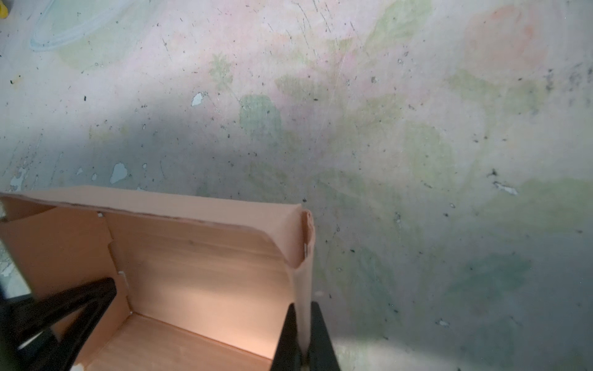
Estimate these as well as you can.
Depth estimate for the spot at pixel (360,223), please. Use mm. 135 mm
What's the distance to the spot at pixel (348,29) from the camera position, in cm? 15.6 cm
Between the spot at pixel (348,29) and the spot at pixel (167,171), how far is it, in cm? 18.2 cm
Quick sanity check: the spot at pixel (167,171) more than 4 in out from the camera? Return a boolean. True
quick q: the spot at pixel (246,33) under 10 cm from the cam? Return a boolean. False
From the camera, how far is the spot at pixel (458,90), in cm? 13.1 cm
